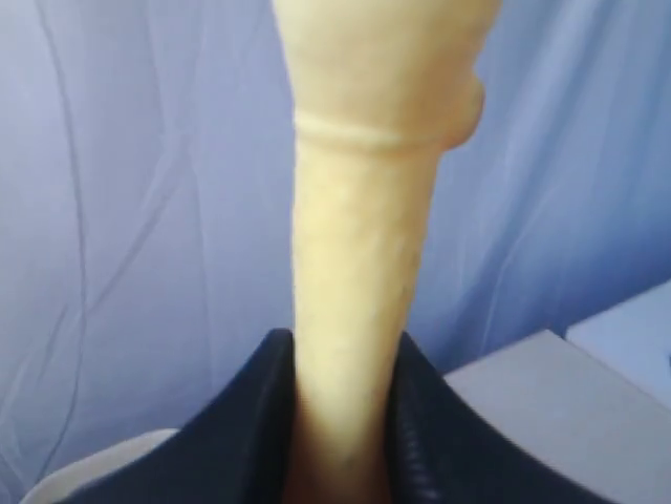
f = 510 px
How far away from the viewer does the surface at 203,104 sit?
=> 55.7cm
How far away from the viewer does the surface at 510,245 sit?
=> 99.2cm
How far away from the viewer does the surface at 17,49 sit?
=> 44.4cm
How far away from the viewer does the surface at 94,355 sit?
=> 64.2cm
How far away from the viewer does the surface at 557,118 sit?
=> 89.3cm
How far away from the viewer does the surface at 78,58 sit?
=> 47.1cm
